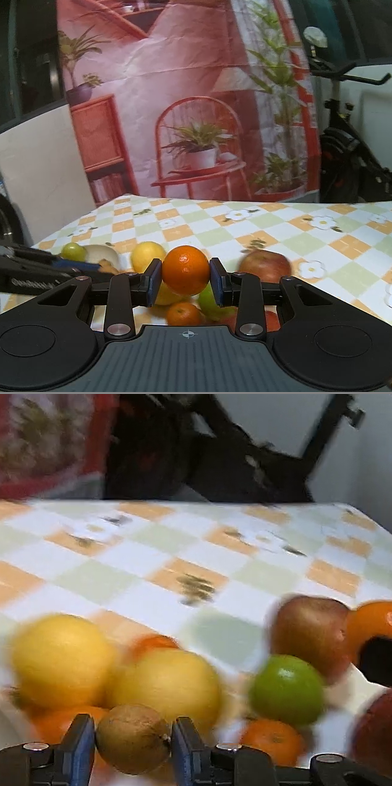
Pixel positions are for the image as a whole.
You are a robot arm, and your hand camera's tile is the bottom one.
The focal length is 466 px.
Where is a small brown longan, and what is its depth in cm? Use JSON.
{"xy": [133, 738], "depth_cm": 14.9}
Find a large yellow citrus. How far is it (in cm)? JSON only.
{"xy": [170, 684], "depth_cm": 22.2}
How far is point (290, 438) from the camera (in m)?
1.38
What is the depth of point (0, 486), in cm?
110.5
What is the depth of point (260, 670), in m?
0.26
